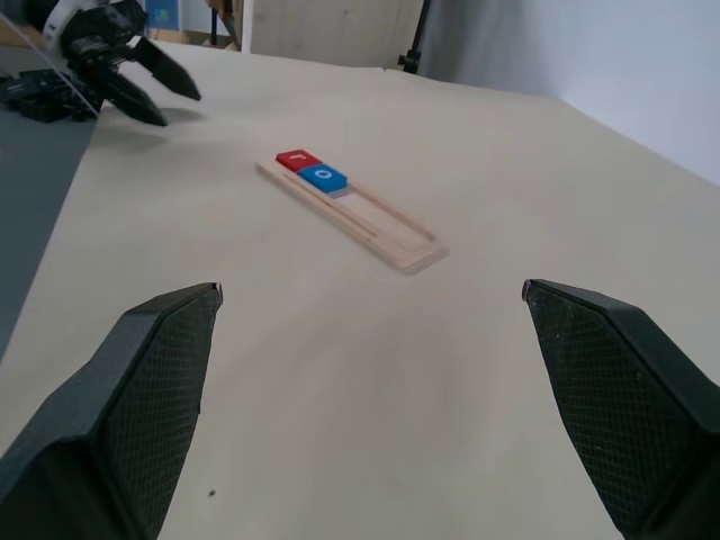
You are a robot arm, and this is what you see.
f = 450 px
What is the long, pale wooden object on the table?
It is a shallow wooden tray holding colored letter tiles.

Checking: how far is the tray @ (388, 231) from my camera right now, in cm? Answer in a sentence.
The depth is 34.9 centimetres.

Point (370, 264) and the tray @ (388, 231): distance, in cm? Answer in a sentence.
I'd say 4.7 centimetres.

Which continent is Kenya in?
Kenya is in Africa.

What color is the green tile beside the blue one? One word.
Red

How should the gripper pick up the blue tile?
Gently pinch its opposite sides.

